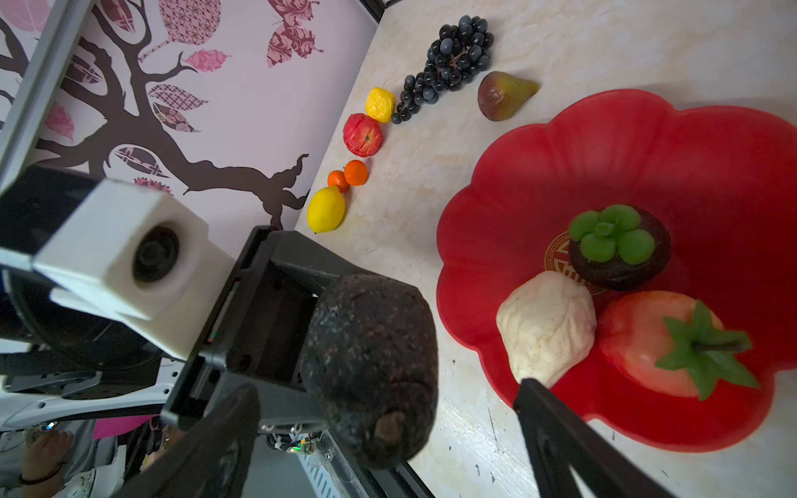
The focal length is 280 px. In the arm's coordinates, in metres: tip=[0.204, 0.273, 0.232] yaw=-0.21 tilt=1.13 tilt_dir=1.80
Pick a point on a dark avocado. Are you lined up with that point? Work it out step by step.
Dark avocado: at (371, 345)
Going straight down, the gripper lands at: (390, 399)
Error right in the picture ≈ 0.004 m
Error up in the picture ≈ 0.014 m
Picture right, in the arm's axes = (cos(yaw), sin(yaw)) = (cos(-0.21), sin(-0.21)) = (0.978, -0.208)
Picture up, in the arm's axes = (-sin(yaw), cos(yaw)) = (0.208, 0.978)
Move = error right * picture right + error up * picture up = 0.004 * (0.978, -0.208) + 0.014 * (0.208, 0.978) = (0.007, 0.013) m
Target = tip + move = (0.204, 0.273) + (0.007, 0.013) = (0.211, 0.286) m
Distance to move = sqrt(0.007^2 + 0.013^2) = 0.015 m
Lined up (within 0.02 m)? 0.015 < 0.02, so yes
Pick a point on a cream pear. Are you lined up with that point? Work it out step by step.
Cream pear: at (546, 328)
Going straight down, the gripper lands at: (390, 399)
Error right in the picture ≈ 0.016 m
Error up in the picture ≈ 0.044 m
Picture right, in the arm's axes = (cos(yaw), sin(yaw)) = (cos(-0.21), sin(-0.21)) = (0.978, -0.208)
Picture up, in the arm's axes = (-sin(yaw), cos(yaw)) = (0.208, 0.978)
Move = error right * picture right + error up * picture up = 0.016 * (0.978, -0.208) + 0.044 * (0.208, 0.978) = (0.025, 0.040) m
Target = tip + move = (0.204, 0.273) + (0.025, 0.040) = (0.229, 0.313) m
Distance to move = sqrt(0.025^2 + 0.040^2) = 0.047 m
Lined up (within 0.02 m)? 0.047 >= 0.02, so no
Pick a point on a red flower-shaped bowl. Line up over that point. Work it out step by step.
Red flower-shaped bowl: at (539, 181)
Going straight down, the gripper lands at: (390, 399)
Error right in the picture ≈ 0.033 m
Error up in the picture ≈ 0.189 m
Picture right, in the arm's axes = (cos(yaw), sin(yaw)) = (cos(-0.21), sin(-0.21)) = (0.978, -0.208)
Picture up, in the arm's axes = (-sin(yaw), cos(yaw)) = (0.208, 0.978)
Move = error right * picture right + error up * picture up = 0.033 * (0.978, -0.208) + 0.189 * (0.208, 0.978) = (0.072, 0.178) m
Target = tip + move = (0.204, 0.273) + (0.072, 0.178) = (0.276, 0.451) m
Distance to move = sqrt(0.072^2 + 0.178^2) = 0.192 m
Already lined up (within 0.02 m)? 0.192 >= 0.02, so no
